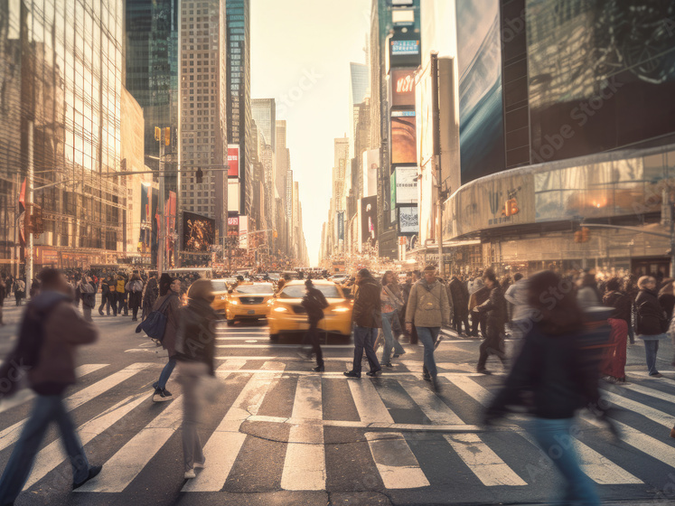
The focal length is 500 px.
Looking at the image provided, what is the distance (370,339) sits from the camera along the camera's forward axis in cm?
938

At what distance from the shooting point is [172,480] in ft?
14.6

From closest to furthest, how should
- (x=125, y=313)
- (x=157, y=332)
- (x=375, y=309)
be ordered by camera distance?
(x=157, y=332) → (x=375, y=309) → (x=125, y=313)

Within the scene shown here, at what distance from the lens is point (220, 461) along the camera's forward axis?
4.95 m

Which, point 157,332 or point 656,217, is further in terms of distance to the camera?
point 656,217

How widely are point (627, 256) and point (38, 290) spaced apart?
33214 mm

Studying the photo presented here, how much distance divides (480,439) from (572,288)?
10.2 feet

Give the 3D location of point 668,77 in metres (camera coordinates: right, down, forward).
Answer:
(18.12, -9.64, 28.07)

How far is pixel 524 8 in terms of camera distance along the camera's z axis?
39.5m

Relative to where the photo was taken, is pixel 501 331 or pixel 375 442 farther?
pixel 501 331

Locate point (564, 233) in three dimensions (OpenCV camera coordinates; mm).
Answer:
(15447, -1316, 34674)

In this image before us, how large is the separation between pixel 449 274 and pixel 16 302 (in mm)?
54218

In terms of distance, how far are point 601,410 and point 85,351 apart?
38.1 ft

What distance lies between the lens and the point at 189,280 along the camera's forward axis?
35797mm

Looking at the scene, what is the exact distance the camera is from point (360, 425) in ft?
20.6

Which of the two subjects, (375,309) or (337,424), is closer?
(337,424)

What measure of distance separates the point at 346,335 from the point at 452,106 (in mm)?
55962

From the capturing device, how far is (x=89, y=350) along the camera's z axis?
12.3 metres

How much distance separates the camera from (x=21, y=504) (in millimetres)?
3887

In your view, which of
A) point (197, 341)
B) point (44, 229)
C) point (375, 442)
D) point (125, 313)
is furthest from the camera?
point (125, 313)

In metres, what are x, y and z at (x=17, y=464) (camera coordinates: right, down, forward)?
(-2.22, 1.47, 3.40)

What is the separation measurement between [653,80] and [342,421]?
31.2 meters

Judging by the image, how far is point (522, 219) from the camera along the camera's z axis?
1371 inches
